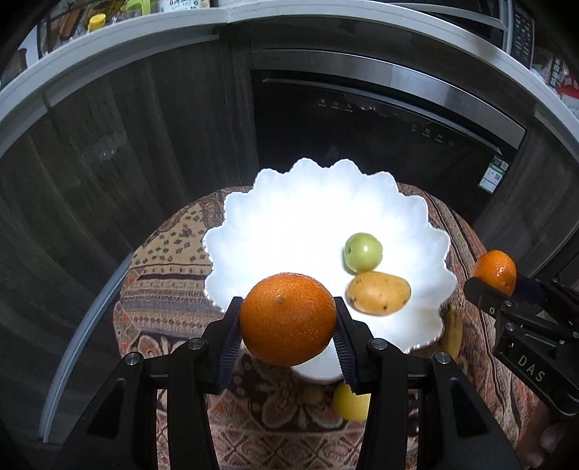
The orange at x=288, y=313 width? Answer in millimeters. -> Best guess: 44 mm.
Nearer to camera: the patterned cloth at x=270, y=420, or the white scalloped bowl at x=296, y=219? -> Pretty sure it's the patterned cloth.
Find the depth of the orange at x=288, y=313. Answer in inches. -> The depth is 3.5 in.
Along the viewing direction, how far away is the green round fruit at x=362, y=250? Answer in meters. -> Approximately 0.243 m.
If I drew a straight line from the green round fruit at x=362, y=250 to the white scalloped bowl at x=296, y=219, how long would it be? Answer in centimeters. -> Estimated: 10.5 cm.
